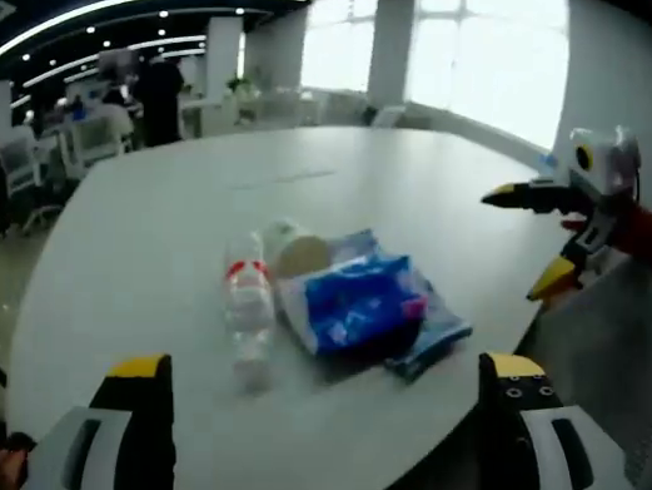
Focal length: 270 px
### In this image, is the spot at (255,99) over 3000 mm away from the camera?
No

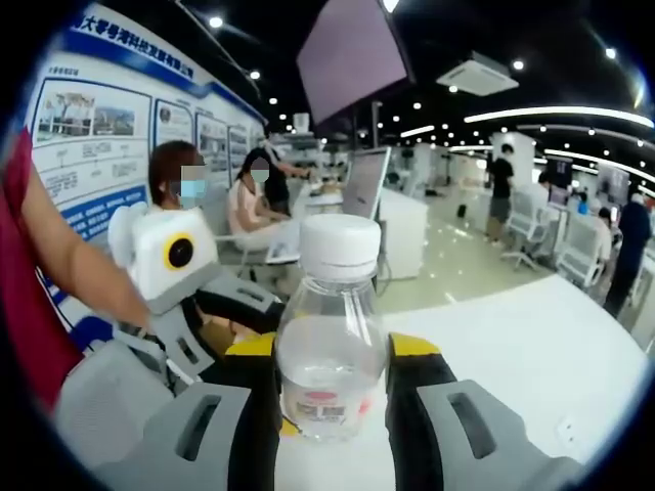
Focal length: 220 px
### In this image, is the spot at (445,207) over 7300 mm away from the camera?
No

